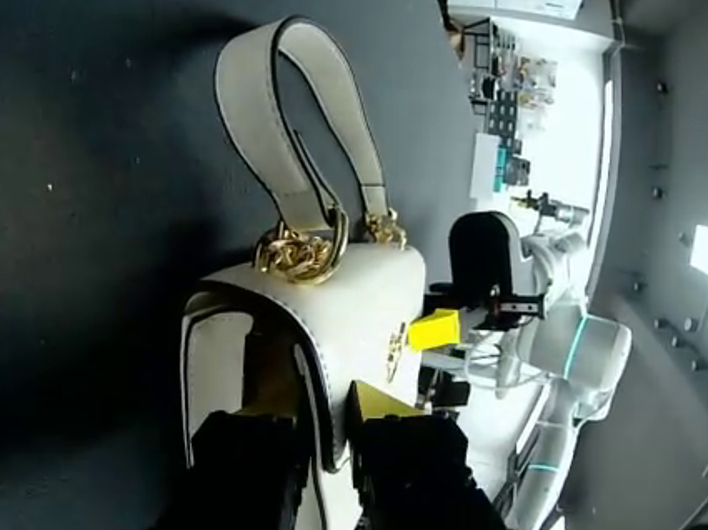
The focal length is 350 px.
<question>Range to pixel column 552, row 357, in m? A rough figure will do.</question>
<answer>About 0.43 m from the camera.</answer>
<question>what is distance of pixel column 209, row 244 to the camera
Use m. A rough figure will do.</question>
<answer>Pixel column 209, row 244 sits about 0.12 m away.</answer>
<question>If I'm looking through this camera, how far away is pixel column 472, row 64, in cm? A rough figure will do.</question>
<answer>About 428 cm from the camera.</answer>
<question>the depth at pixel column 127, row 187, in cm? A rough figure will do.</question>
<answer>It's roughly 8 cm from the lens.</answer>
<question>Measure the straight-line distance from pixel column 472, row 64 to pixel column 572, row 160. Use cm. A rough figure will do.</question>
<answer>Around 199 cm.</answer>
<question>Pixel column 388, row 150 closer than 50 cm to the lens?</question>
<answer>Yes.</answer>
